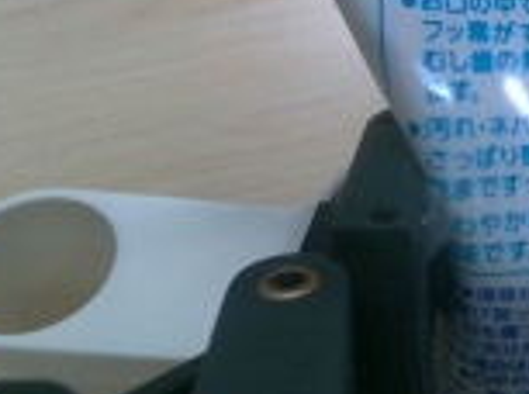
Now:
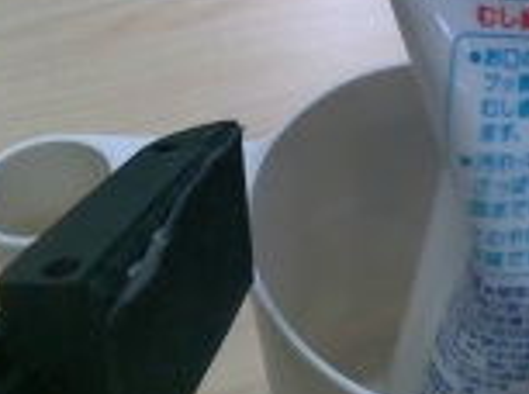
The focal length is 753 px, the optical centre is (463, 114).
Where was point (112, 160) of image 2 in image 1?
[120, 232]
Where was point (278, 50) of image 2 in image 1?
[316, 45]
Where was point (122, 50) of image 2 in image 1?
[147, 37]
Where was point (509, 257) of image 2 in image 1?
moved
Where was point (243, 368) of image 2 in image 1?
out of view
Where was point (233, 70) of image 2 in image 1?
[266, 66]
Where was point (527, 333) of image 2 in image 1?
moved
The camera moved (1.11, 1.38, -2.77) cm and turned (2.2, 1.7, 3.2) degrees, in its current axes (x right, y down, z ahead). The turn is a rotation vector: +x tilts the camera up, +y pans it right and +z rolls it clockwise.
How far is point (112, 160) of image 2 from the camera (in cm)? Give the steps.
In image 1: (120, 232)
Lens distortion: small
With the camera's turn undone = (120, 232) rotated by (-2.2, -1.7, -3.2) degrees = (98, 284)
Shift in y = 284 - 160 = 124 px
Pixels from centre = 284 - 114 = 170 px
Depth = (focal length * move down - pixels from centre * move ahead) / shift = (753 * 1.38 - 170 * (-2.77)) / 124 = (1039.14 - (-470.9)) / 124 = 1510.04 / 124 = 12.2 cm
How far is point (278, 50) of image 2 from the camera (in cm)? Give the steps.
In image 1: (316, 45)
Lens distortion: small
With the camera's turn undone = (316, 45) rotated by (-2.2, -1.7, -3.2) degrees = (290, 83)
Shift in y = 83 - 50 = 33 px
Pixels from centre = 83 - 114 = -31 px
Depth = (focal length * move down - pixels from centre * move ahead) / shift = (753 * 1.38 - (-31) * (-2.77)) / 33 = (1039.14 - 85.87) / 33 = 953.27 / 33 = 28.9 cm
